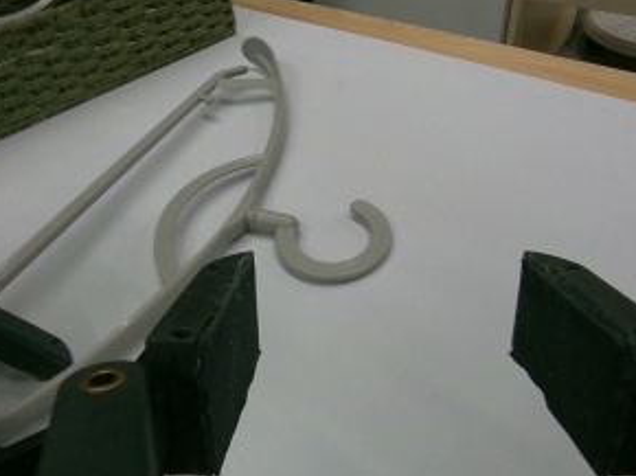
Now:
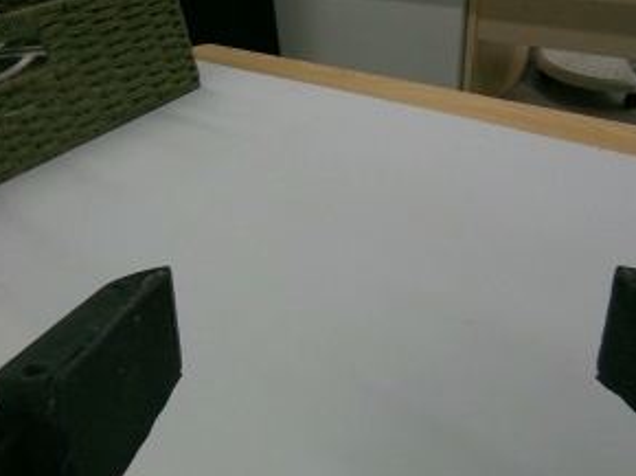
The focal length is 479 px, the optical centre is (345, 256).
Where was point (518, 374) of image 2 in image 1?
hidden
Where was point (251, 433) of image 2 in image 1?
[300, 427]
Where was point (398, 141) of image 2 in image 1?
[458, 99]
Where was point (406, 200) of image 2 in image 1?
[471, 166]
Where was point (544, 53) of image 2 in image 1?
[594, 17]
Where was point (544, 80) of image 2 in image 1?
[591, 47]
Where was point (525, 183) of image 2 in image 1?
[608, 152]
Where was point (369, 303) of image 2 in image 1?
[433, 282]
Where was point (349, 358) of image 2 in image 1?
[413, 346]
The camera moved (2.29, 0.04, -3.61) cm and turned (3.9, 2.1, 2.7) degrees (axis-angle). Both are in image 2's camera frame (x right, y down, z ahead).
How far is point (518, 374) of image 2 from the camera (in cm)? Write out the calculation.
Match in image 1: hidden, so can't triangulate
Depth ≈ 23.7 cm
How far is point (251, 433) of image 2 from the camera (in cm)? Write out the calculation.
Match in image 1: (300, 427)
Lens distortion: small
Corrected for the turn = (300, 427) rotated by (-3.9, -2.1, -2.7) degrees = (290, 468)
Parallax in x = 290 - 251 = 39 px
Pixels from centre = 290 - 345 = -55 px
Depth = (focal length · move right - pixels from centre · move ahead) / parallax = (479 · 2.29 - (-55) · (-3.61)) / 39 = (1096.91 - 198.55) / 39 = 898.36 / 39 = 23.0 cm
